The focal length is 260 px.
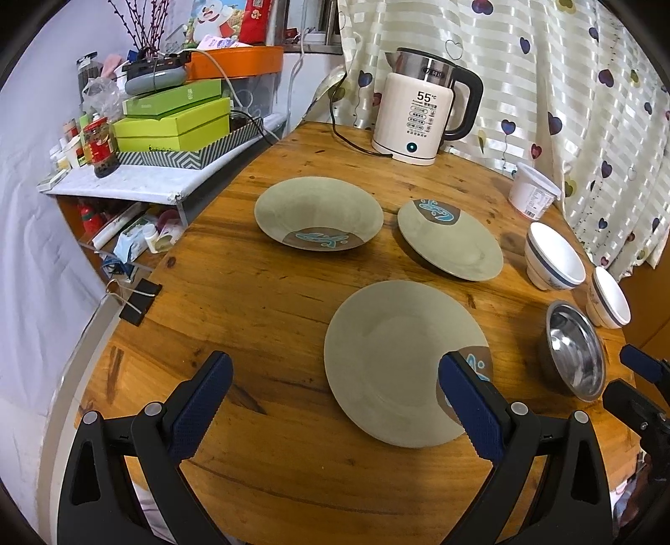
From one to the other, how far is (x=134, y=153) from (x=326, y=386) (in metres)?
0.573

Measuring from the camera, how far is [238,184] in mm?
346

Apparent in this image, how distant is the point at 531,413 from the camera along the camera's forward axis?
0.058 metres

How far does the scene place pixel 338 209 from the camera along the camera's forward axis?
1.007ft

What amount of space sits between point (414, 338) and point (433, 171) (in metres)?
0.390

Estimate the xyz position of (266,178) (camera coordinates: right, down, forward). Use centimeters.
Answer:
(-10.0, -15.6, 36.0)

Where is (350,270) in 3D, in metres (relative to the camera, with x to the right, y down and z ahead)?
(0.017, -0.011, 0.260)

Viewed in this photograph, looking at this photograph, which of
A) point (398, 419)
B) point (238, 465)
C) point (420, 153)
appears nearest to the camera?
point (238, 465)

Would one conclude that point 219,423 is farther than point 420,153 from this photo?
No

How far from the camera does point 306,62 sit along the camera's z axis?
515 millimetres

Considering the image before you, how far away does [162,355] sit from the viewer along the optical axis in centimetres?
17.7

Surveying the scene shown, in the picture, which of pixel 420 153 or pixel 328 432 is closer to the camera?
pixel 328 432

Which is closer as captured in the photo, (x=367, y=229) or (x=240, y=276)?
(x=240, y=276)

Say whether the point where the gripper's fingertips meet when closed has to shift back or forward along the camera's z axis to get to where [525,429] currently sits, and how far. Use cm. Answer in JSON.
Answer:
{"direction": "back", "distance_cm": 7.9}

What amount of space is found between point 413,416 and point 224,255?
233 mm

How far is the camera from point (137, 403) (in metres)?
0.146

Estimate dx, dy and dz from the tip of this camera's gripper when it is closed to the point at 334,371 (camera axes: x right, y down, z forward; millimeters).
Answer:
(1, 30, 48)

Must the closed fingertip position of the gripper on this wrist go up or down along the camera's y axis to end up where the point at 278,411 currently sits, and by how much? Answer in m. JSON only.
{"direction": "down", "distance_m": 0.059}

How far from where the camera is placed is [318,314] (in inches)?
8.76

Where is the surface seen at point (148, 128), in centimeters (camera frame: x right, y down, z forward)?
(-35.0, -28.8, 32.8)

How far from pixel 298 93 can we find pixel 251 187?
1.554 ft

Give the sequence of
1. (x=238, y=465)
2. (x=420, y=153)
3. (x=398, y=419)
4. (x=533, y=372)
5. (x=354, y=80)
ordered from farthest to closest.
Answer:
1. (x=354, y=80)
2. (x=420, y=153)
3. (x=533, y=372)
4. (x=398, y=419)
5. (x=238, y=465)

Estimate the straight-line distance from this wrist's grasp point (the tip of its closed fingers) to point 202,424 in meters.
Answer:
0.075

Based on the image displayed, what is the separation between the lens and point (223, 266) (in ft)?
0.805

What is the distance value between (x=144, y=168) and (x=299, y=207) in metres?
0.379

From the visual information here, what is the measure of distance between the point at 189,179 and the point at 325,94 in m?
0.445

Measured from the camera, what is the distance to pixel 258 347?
196 millimetres
